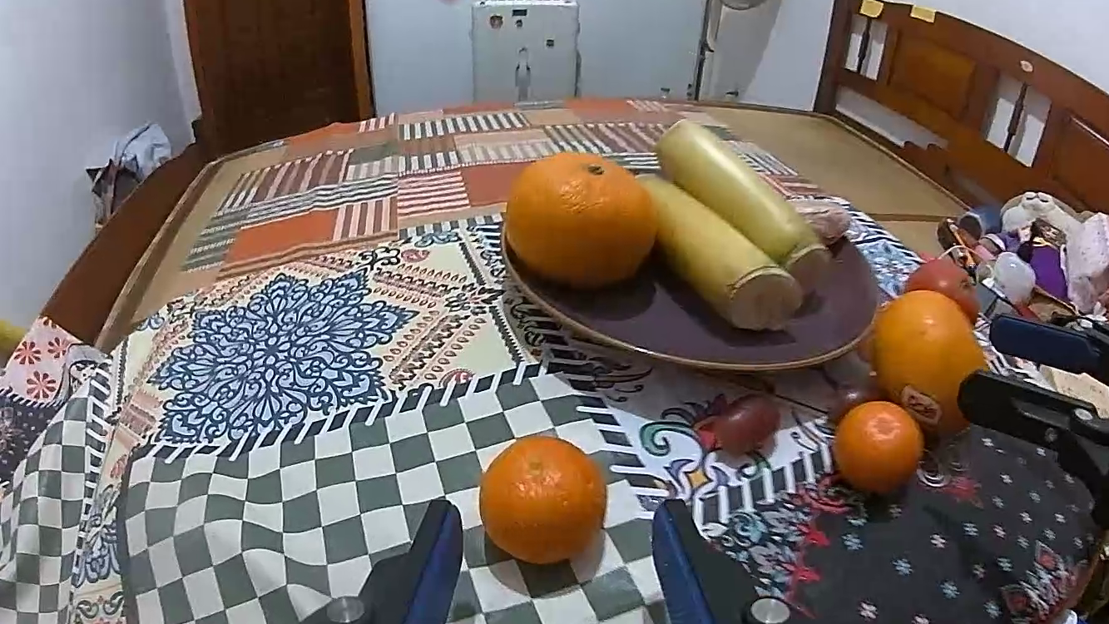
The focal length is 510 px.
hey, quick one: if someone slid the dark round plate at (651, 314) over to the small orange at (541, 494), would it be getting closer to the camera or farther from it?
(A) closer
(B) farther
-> (A)
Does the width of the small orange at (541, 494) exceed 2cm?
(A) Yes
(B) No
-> (A)
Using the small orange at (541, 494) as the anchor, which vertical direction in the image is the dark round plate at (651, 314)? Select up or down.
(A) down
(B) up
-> (B)
